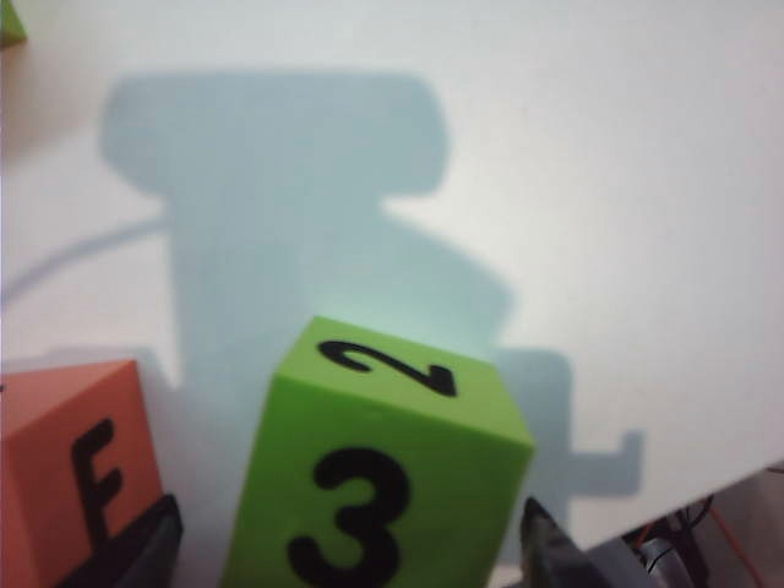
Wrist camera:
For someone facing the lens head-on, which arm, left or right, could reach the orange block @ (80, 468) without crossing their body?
Right
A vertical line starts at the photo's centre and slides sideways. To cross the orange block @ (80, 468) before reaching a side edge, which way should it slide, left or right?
Left
